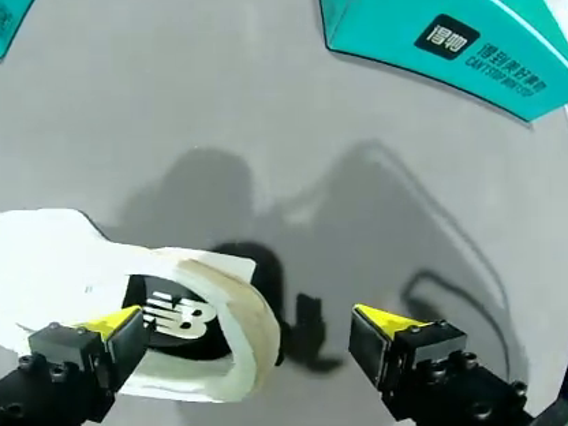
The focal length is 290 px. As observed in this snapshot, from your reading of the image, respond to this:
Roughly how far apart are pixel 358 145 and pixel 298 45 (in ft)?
0.386

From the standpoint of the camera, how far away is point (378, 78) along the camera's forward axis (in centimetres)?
27.1

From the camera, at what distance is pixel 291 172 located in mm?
241

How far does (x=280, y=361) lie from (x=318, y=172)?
0.538 ft

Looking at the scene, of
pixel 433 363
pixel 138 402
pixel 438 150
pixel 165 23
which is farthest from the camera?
pixel 438 150

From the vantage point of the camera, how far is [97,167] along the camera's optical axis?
21.0cm

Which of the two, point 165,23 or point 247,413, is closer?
point 247,413

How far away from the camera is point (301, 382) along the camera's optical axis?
0.737 feet

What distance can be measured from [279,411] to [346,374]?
6.9 centimetres

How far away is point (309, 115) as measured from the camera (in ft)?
0.821

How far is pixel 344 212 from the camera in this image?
0.247 meters

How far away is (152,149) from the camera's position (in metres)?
0.221

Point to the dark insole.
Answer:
(171, 316)

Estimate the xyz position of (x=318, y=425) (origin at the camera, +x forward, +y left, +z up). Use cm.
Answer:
(22.2, -4.1, -20.2)

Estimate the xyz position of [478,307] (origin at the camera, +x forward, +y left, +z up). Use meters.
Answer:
(0.268, -0.230, -0.108)

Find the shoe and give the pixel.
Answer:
(79, 277)

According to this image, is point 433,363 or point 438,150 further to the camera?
point 438,150

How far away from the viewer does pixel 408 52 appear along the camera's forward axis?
246mm

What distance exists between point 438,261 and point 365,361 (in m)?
0.204
